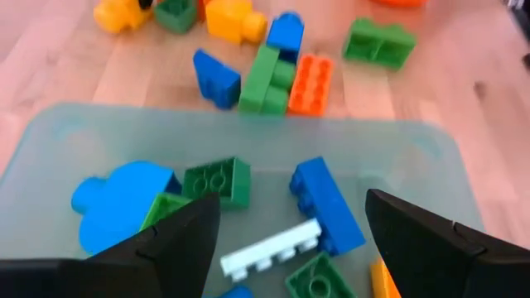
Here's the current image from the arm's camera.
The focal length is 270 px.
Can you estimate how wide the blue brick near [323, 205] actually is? About 28 mm.
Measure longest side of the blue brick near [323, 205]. About 64 mm.
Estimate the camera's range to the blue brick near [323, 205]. About 178 mm.
